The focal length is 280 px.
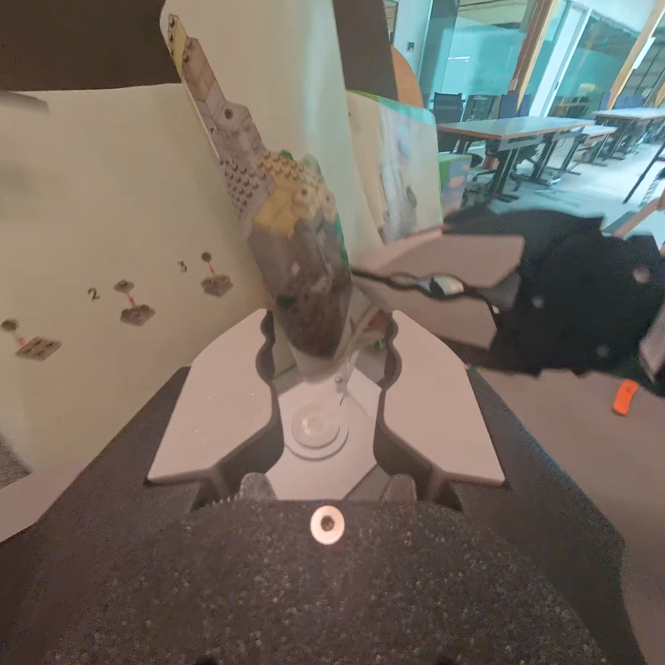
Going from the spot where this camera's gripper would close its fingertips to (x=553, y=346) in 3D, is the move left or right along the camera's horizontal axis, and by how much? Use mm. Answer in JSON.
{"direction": "right", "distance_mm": 121}

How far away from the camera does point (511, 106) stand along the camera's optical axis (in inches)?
143.58

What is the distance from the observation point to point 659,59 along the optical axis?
4943mm

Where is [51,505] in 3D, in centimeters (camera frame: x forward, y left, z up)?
(29.0, 29.2, -18.0)

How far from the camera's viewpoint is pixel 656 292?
0.432 feet

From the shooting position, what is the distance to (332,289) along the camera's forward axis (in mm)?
159

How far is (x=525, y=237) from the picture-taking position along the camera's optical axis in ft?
0.46

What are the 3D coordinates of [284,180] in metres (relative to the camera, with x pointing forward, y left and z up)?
(0.125, 0.021, 0.068)

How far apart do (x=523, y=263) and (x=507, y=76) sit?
23.812ft

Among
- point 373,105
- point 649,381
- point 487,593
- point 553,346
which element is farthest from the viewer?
point 373,105

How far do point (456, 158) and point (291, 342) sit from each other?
391 mm

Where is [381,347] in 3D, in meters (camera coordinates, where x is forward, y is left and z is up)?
(0.480, -0.085, -0.026)

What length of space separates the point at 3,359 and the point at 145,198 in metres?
0.10

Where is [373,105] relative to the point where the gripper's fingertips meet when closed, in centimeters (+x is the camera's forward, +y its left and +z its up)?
(6.6, -3.2, 16.2)

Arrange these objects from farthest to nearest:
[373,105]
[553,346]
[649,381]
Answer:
[373,105] > [553,346] > [649,381]

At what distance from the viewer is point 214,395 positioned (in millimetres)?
79

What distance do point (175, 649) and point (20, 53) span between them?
0.707 ft

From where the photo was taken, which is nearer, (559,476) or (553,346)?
(559,476)

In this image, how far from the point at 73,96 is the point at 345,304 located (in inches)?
6.38

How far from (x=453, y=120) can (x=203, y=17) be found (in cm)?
407.1

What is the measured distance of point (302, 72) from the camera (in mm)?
120

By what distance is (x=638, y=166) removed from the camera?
4.74 m

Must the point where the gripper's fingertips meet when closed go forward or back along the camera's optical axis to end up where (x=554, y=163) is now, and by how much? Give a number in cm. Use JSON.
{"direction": "forward", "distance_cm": 432.7}

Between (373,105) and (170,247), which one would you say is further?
(373,105)

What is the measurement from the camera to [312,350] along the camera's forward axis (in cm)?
16.2

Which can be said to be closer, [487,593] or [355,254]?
[487,593]

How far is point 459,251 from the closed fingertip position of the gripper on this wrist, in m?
0.08
